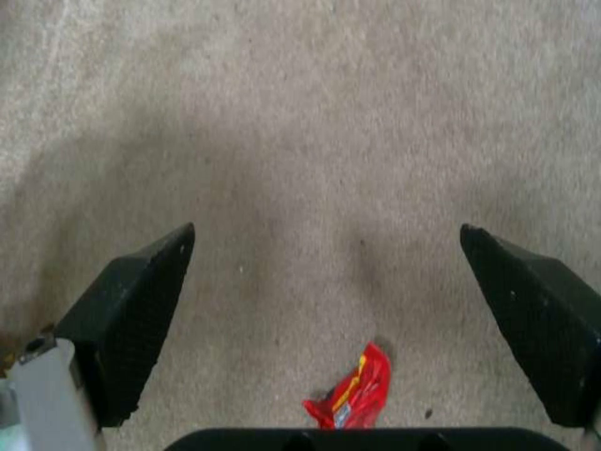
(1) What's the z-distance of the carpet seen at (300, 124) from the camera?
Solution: Approximately 0.272 meters.
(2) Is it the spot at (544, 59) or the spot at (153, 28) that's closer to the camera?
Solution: The spot at (544, 59).
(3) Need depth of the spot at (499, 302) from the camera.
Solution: Approximately 0.099 meters.
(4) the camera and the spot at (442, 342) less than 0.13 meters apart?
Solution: Nope.
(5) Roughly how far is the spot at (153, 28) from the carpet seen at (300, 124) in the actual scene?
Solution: Approximately 0.208 meters.
